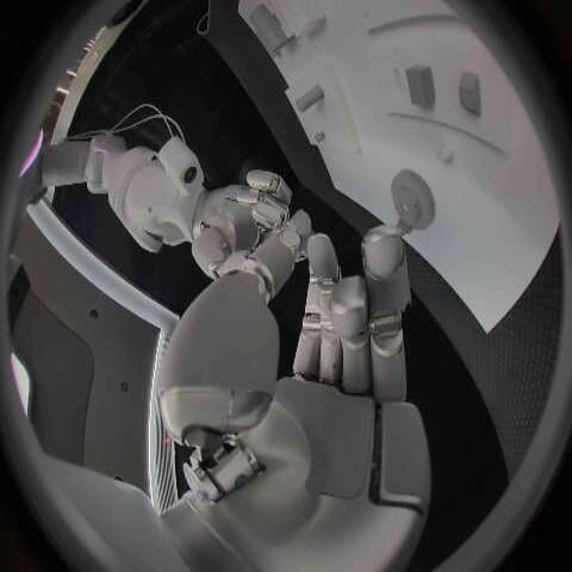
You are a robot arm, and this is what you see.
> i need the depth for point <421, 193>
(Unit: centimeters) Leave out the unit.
12.5
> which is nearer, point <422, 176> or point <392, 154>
point <422, 176>
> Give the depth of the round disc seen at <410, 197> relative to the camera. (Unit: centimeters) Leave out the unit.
14.1
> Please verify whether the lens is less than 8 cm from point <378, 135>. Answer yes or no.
No
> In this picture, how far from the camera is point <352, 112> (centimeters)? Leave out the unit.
15.0
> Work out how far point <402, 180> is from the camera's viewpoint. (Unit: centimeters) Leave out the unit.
14.4
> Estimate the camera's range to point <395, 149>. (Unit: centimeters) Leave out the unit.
13.5
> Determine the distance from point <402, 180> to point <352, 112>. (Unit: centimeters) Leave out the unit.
9.3
